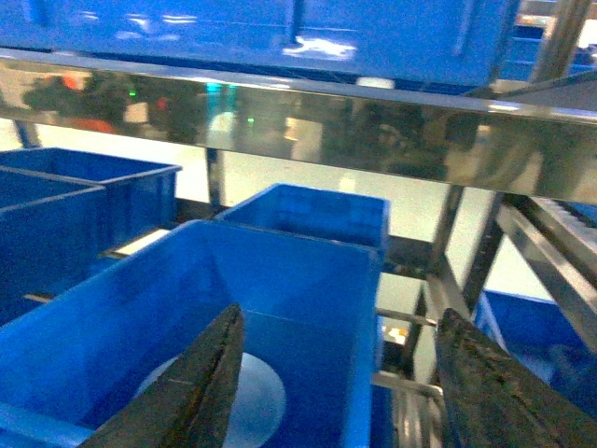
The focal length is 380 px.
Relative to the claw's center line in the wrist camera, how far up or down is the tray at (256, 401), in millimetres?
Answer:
367 millimetres down
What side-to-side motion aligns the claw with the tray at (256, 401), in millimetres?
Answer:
76 millimetres left
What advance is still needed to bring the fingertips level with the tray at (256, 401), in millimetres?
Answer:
around 235 millimetres
